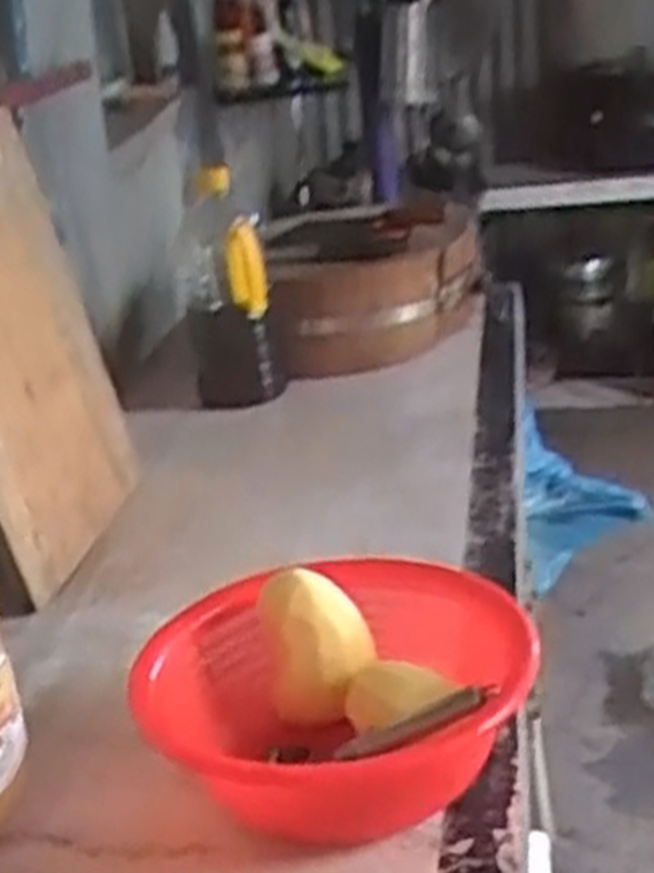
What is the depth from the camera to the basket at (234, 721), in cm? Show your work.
Edges: (127, 683), (535, 683)
Physical size across the line of sight ≈ 26.4 cm
Size in the image = 535 − 127 = 408 px
Focal length ≈ 1260 px
Depth = focal length × physical size / size in the image = 1260 × 26.4 / 408 = 81.5 cm
